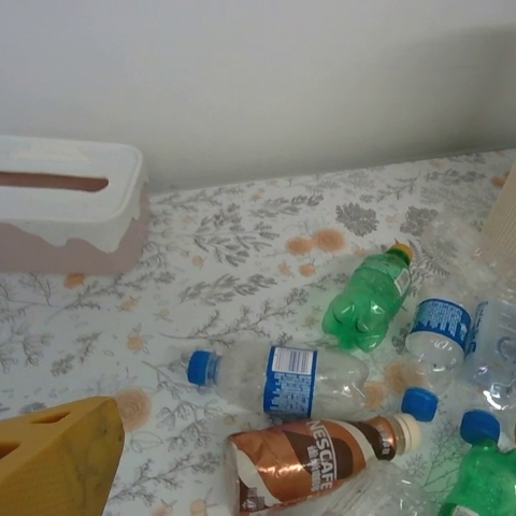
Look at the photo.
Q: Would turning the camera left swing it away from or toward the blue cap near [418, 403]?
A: away from
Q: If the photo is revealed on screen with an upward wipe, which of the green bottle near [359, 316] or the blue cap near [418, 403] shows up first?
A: the blue cap
